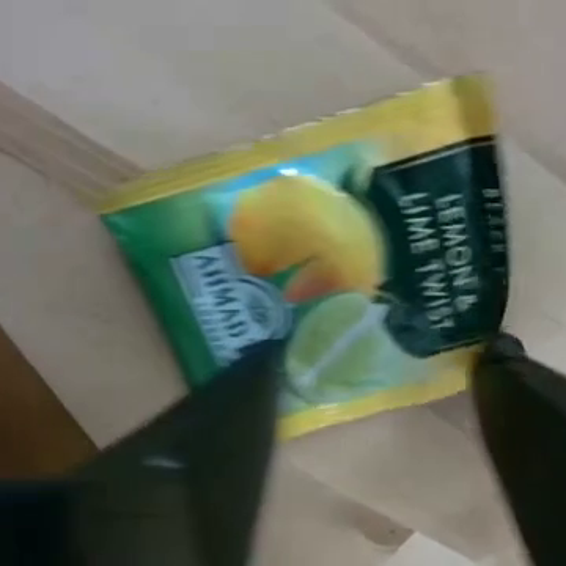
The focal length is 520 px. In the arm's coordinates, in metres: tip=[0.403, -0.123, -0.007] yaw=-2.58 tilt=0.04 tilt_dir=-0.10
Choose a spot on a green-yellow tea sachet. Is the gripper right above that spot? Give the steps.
Green-yellow tea sachet: pixel (326, 283)
Where the gripper would land: (386, 366)
Error right in the picture ≈ -0.012 m
Error up in the picture ≈ 0.020 m
Picture right, in the arm's axes = (cos(yaw), sin(yaw)) = (cos(-2.58), sin(-2.58)) = (-0.846, -0.533)
Picture up, in the arm's axes = (-sin(yaw), cos(yaw)) = (0.533, -0.846)
Move = error right × picture right + error up × picture up = -0.012 × (-0.846, -0.533) + 0.020 × (0.533, -0.846) = (0.021, -0.011) m
Goal = tip + move = (0.403, -0.123) + (0.021, -0.011) = (0.424, -0.134) m
Distance to move = √(0.021² + (-0.011)²) = 0.024 m
Lined up (within 0.02 m)? 0.024 ≥ 0.02, so no
